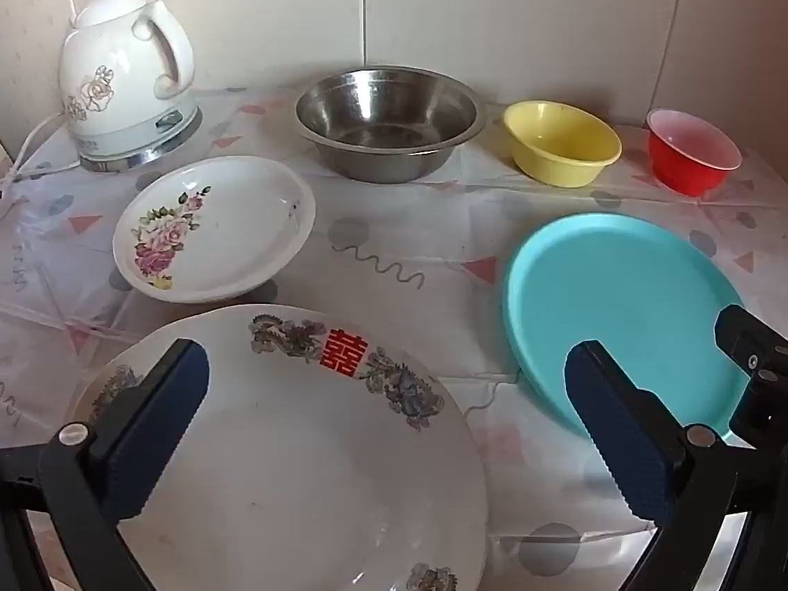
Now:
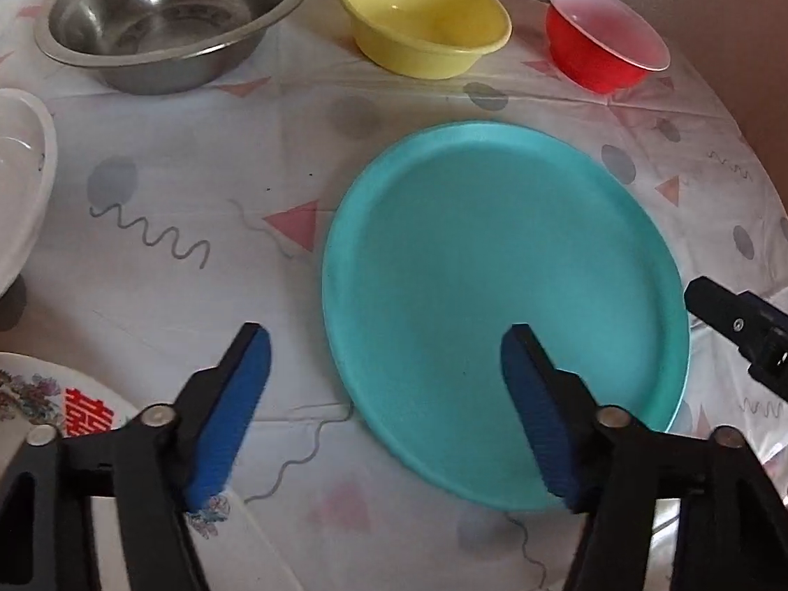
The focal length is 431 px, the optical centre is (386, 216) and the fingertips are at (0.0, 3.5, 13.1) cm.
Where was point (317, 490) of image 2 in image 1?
[489, 429]
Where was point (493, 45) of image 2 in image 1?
[610, 159]
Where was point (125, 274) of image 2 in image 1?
[360, 287]
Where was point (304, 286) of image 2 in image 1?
[488, 305]
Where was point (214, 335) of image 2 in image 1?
[429, 327]
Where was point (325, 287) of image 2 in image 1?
[503, 302]
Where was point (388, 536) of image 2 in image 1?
[534, 469]
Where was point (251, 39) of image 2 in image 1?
[446, 152]
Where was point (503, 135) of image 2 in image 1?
[620, 223]
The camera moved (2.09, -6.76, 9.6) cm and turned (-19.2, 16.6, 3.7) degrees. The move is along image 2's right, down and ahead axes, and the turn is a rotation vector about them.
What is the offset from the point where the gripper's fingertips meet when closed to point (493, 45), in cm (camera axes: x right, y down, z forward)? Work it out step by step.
Same point in image 1: (610, 159)
Lens distortion: too large to triangulate
Estimated depth ≈ 23.9 cm
Right of the camera ≈ 6.4 cm
Down from the camera ≈ -10.3 cm
Offset = (right, down, depth) − fingertips = (6.4, -10.3, 23.9) − (0.0, 3.5, 13.1) = (6.4, -13.8, 10.8) cm
Between the fingers? no
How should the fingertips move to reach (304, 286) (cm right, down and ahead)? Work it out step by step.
Same point in image 1: (488, 305)
Lens distortion: small
With the camera's turn undone = (488, 305) rotated by (19.2, -16.6, -3.7) degrees = (360, 155)
Shift in y = 155 − 286 = -131 px
Pixels from centre = 155 − 216 = -61 px
Depth = (focal length × move down − pixels from centre × move ahead) ÷ shift = (431 × (-6.76) − (-61) × 9.6) ÷ (-131) = (-2913.56 − (-585.6)) ÷ (-131) = -2327.96 ÷ (-131) = 17.8 cm
Right of the camera ≈ -3.5 cm
Down from the camera ≈ 3.0 cm
Offset = (right, down, depth) − fingertips = (-3.5, 3.0, 17.8) − (0.0, 3.5, 13.1) = (-3.5, -0.5, 4.7) cm
Between the fingers? no
